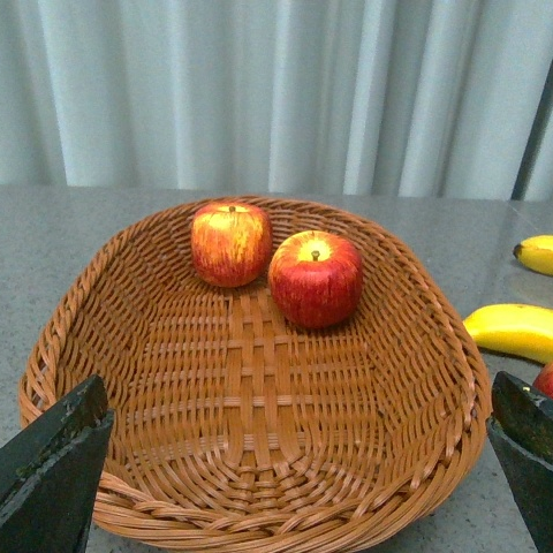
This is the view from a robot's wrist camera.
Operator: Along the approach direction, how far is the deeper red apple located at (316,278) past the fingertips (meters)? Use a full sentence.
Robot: The axial distance from the jaws to the deeper red apple located at (316,278) is 0.197 m.
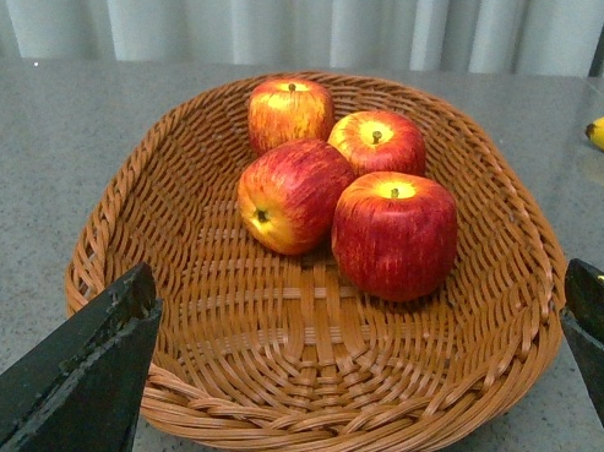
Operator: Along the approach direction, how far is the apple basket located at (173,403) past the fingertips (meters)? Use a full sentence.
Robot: The axial distance from the jaws to the apple basket located at (173,403) is 0.025 m.
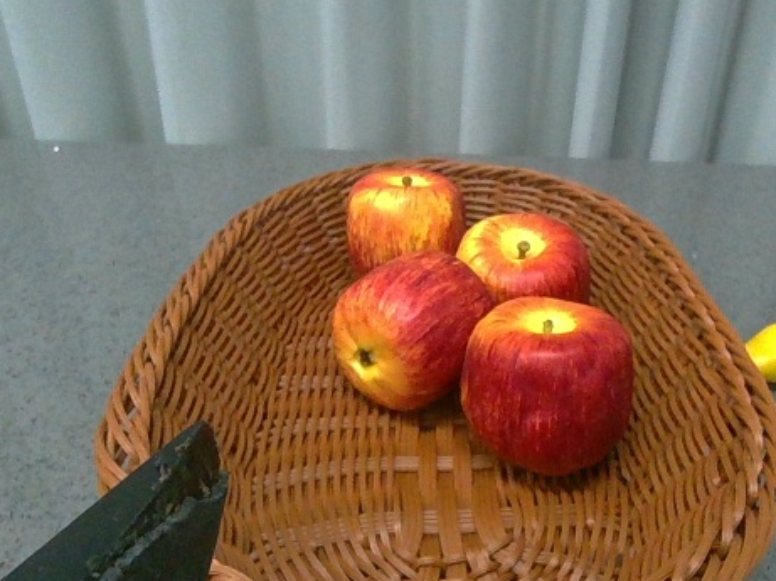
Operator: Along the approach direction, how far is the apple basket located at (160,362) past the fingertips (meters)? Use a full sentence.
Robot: The axial distance from the jaws to the apple basket located at (160,362) is 0.130 m.
